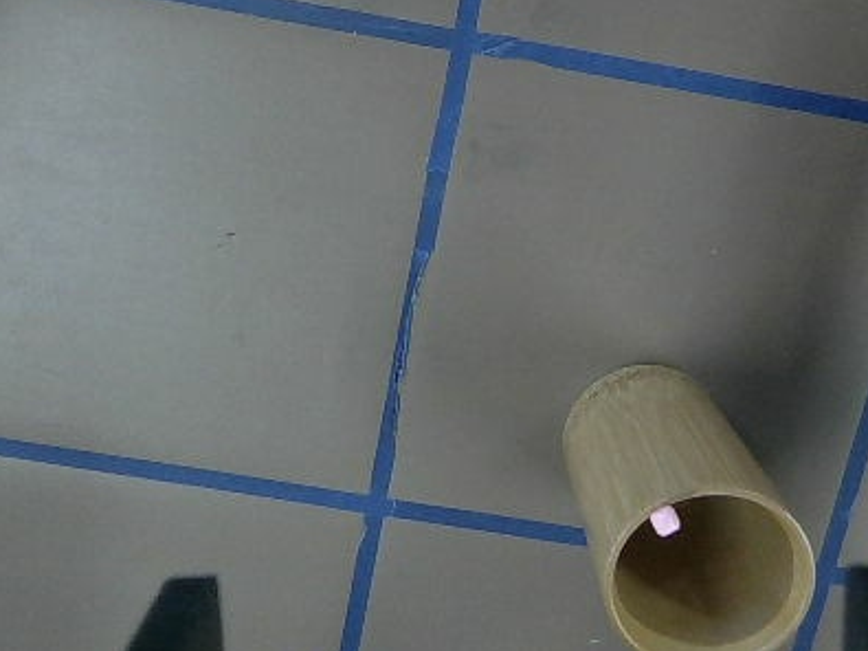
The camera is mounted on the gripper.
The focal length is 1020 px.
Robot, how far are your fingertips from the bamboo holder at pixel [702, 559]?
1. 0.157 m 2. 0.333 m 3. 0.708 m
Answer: 2. 0.333 m
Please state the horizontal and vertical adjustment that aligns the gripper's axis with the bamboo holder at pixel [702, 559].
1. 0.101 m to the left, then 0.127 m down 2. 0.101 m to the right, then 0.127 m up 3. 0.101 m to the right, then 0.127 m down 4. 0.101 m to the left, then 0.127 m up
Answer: 3. 0.101 m to the right, then 0.127 m down
